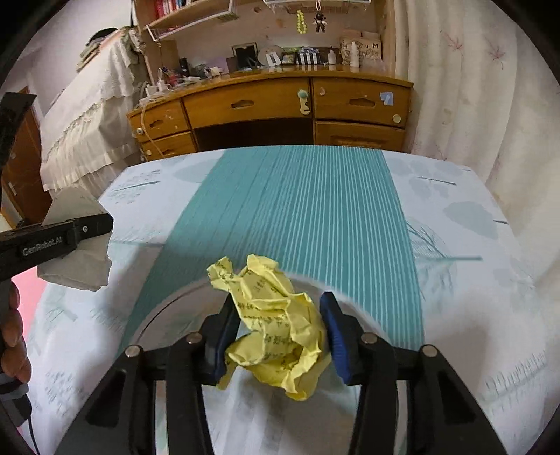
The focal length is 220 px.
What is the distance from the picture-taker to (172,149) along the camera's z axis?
810mm

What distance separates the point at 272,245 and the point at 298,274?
34mm

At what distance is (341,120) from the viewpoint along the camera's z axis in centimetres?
63.1

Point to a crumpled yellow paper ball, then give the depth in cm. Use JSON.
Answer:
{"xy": [277, 333], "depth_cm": 7.6}

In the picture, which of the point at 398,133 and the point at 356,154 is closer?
the point at 356,154

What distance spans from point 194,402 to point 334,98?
2.473 feet

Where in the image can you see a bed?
(473,315)

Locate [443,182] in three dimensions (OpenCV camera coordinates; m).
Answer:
(0.208, -0.075, 0.208)

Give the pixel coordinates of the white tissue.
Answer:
(81,263)

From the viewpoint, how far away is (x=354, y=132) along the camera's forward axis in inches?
25.45

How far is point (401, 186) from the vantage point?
8.11 inches

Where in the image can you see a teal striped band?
(308,210)

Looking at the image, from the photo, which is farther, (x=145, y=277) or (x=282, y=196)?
(x=282, y=196)

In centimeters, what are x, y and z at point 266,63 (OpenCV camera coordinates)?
(-7.5, -89.3, 80.7)

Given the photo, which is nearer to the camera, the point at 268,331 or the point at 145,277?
the point at 268,331

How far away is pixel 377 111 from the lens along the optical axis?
0.563 meters

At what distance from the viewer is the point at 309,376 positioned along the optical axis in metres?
0.075

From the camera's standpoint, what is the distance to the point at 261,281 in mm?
97

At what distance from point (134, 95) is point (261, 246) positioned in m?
1.178

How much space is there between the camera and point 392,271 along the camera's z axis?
14.5 centimetres

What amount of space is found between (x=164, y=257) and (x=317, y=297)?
0.458ft
